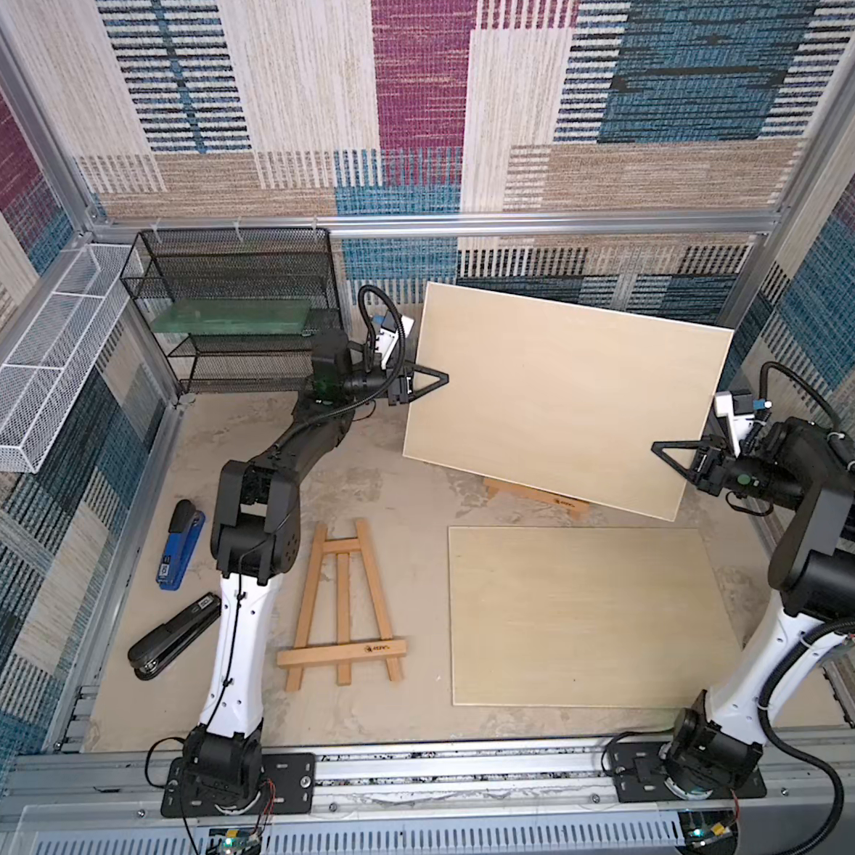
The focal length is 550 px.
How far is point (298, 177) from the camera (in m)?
0.907
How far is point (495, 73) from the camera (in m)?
0.788
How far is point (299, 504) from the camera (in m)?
0.665
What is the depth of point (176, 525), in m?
0.954
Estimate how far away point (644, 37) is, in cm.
75.9
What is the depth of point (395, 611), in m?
0.908
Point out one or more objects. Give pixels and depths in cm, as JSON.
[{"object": "green board on shelf", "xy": [184, 315], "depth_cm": 100.3}, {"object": "white wire mesh basket", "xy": [18, 409], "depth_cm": 73.2}]
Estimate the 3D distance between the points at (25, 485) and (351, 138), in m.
0.714
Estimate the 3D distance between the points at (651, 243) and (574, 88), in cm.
33.5
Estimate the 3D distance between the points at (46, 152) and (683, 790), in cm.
128.3
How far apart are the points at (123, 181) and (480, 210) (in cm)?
59.5
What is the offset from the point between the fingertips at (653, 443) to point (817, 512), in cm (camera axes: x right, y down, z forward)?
3.7, 6.6, -29.1
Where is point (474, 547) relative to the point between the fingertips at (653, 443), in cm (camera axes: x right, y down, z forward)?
-25.8, 18.8, 14.0
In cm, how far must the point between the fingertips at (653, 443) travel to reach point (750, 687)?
35.0
